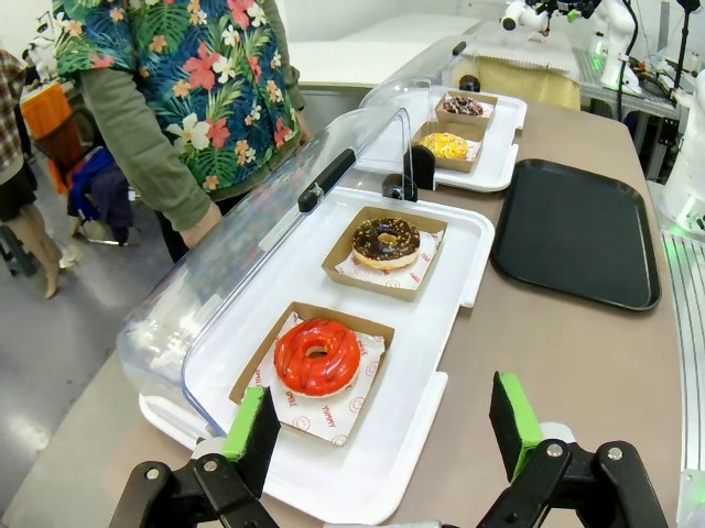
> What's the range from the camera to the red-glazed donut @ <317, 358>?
Its depth is about 43.3 cm.
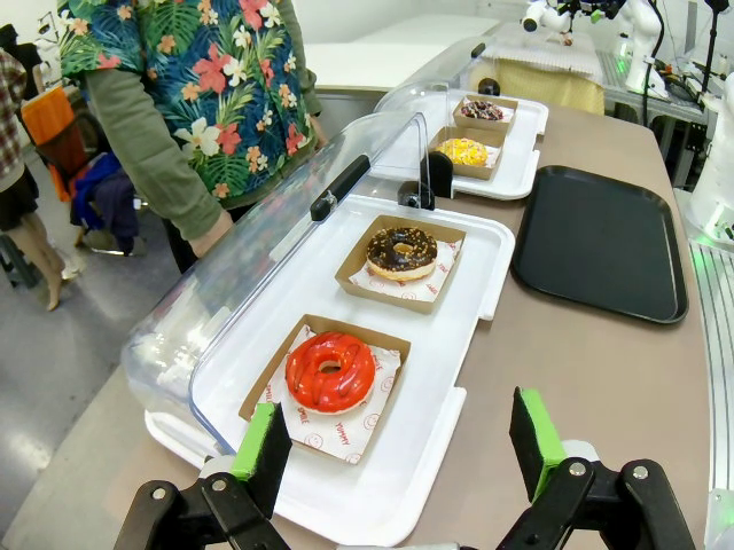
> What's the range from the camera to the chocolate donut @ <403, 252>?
Its depth is about 55.2 cm.
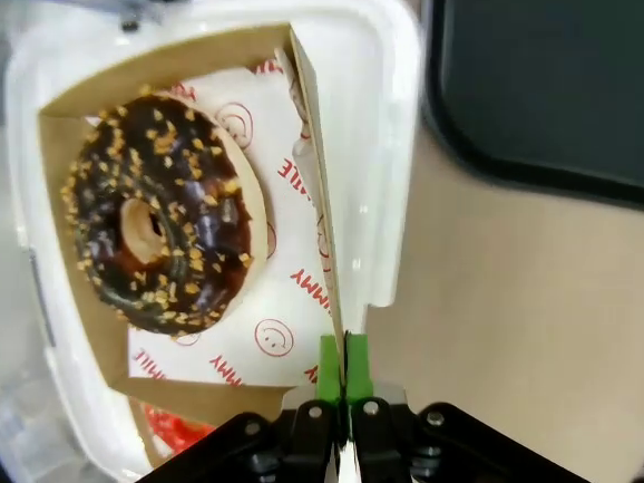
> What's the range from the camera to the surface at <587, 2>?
Its depth is about 17.7 cm.
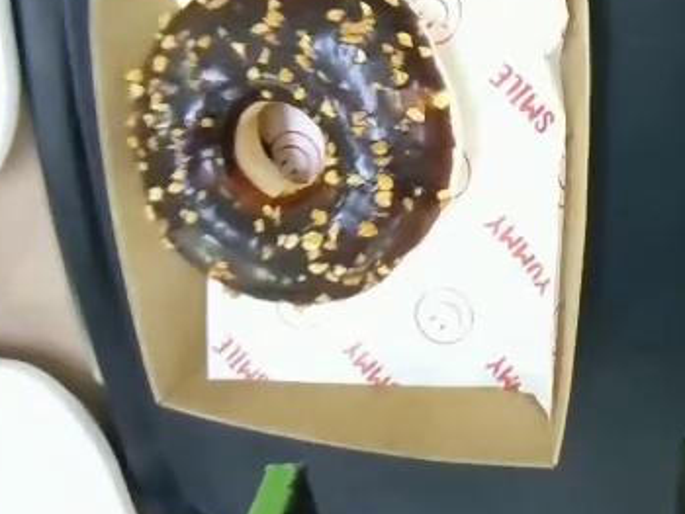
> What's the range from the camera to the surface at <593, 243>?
Its depth is about 19.3 cm.
